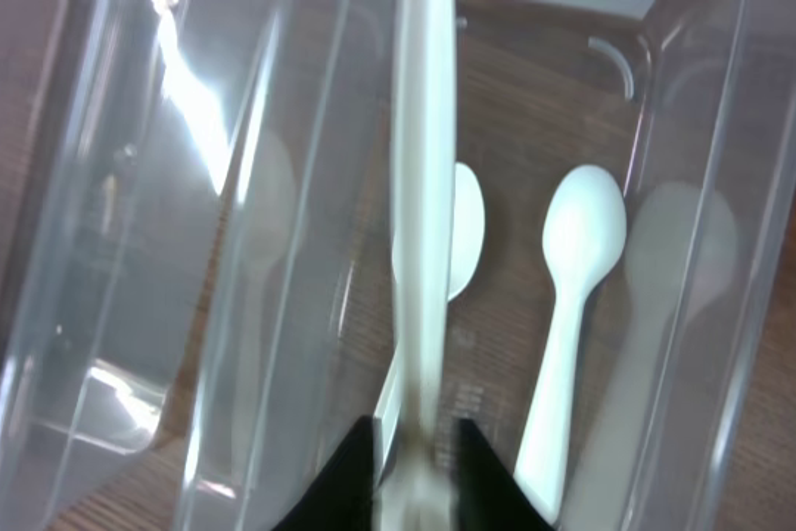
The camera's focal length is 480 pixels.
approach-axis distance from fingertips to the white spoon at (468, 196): 12.8cm
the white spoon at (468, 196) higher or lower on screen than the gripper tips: higher
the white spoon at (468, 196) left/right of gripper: right
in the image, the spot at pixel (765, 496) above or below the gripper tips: below
